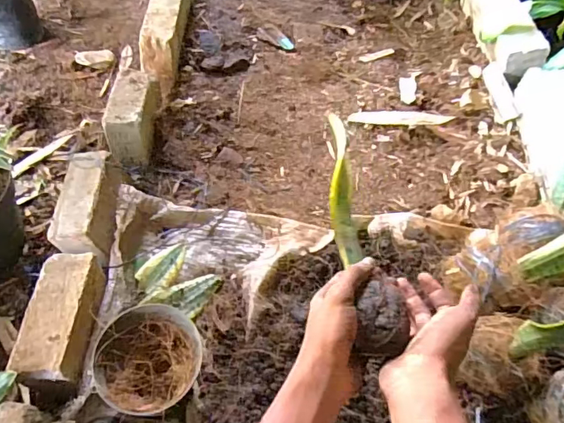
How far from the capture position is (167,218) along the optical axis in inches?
35.57

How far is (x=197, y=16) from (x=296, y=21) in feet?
0.919

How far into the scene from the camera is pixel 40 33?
48.56 inches

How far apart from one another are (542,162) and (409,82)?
0.364 metres

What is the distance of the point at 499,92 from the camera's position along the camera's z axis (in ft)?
3.577

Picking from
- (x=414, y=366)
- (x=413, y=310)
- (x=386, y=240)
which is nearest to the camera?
(x=414, y=366)

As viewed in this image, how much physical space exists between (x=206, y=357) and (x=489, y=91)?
0.850 m

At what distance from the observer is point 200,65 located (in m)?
1.195

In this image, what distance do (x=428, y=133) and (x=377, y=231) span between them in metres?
0.308

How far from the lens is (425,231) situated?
0.914m

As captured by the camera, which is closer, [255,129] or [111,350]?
[111,350]

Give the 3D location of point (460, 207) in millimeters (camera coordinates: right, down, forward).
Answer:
(337, -10, 961)

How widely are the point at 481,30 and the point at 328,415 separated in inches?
41.69

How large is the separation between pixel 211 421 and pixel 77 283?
0.909 feet

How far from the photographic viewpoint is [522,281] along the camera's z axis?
75.1cm

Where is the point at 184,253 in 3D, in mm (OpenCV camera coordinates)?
(-180, 75, 875)

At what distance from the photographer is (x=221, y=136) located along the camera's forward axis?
1.059 metres

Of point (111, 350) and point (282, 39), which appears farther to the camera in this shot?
point (282, 39)

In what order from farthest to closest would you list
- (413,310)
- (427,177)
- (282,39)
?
1. (282,39)
2. (427,177)
3. (413,310)

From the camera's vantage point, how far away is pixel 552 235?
0.783 m

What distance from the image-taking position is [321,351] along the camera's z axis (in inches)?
17.27

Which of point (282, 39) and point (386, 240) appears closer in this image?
point (386, 240)

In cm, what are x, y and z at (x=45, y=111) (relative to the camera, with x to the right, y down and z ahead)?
(-56.3, -23.7, 108.0)
